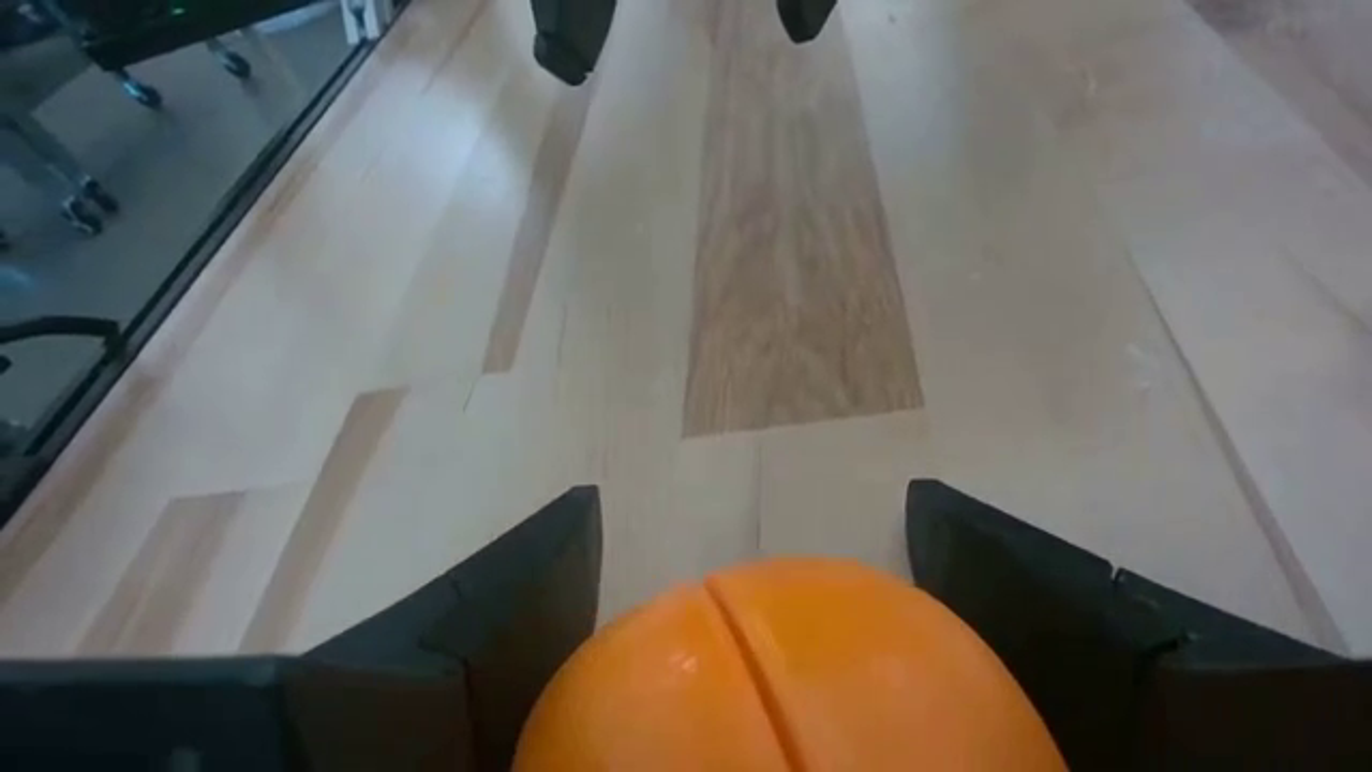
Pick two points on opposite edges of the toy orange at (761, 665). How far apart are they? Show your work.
Real span ≈ 3.9 cm
Endpoints: (564, 665), (1002, 665)
Span in pixels = 1002 − 564 = 438 px
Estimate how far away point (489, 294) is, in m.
0.180
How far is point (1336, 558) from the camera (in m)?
0.090
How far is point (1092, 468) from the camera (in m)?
0.107
